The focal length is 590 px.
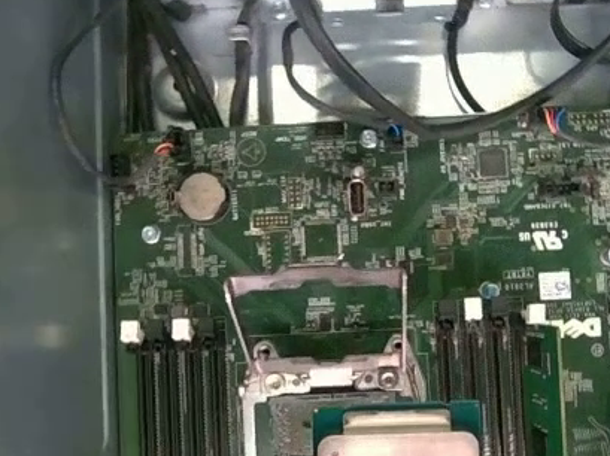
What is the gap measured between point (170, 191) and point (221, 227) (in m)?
0.025

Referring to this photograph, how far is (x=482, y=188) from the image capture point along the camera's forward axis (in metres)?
0.244

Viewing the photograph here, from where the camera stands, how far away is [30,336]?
0.201 m

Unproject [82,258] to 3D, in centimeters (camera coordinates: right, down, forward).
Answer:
(-8.6, 1.2, 24.0)

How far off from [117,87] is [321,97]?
0.091 meters

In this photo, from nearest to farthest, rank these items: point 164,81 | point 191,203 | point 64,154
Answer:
point 64,154
point 191,203
point 164,81

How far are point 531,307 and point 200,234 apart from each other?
0.138 metres

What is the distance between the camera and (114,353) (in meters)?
0.254

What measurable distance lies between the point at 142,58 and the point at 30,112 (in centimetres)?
8.3

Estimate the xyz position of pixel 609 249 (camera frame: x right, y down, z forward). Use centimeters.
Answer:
(12.4, 0.9, 23.1)

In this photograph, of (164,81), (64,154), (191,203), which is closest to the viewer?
(64,154)

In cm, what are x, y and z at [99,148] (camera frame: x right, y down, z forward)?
(-8.5, -3.3, 25.7)

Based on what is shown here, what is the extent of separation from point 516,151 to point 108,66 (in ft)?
0.592

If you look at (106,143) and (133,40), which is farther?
(133,40)

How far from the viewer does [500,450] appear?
22.8 centimetres

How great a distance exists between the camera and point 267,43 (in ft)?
0.907

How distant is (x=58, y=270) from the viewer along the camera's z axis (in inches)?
8.74

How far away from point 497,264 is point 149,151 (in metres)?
0.155

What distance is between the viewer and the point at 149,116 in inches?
10.96

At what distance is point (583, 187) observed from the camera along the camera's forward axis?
0.239 meters

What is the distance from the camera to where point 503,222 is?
242 mm

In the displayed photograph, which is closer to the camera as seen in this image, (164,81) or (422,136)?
(422,136)

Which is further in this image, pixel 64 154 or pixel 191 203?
pixel 191 203
